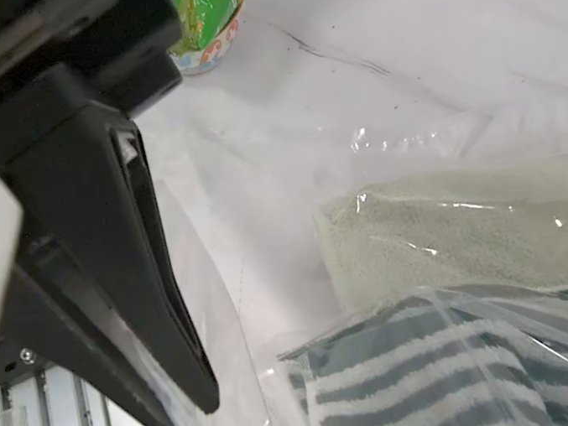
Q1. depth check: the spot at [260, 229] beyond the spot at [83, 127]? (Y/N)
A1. Y

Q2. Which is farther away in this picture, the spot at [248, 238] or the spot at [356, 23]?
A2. the spot at [356, 23]

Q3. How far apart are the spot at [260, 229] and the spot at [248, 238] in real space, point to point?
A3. approximately 0.5 inches

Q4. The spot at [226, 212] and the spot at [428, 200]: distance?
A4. approximately 6.4 inches

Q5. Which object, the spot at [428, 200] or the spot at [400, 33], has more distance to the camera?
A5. the spot at [400, 33]

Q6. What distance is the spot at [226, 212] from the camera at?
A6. approximately 18.7 inches

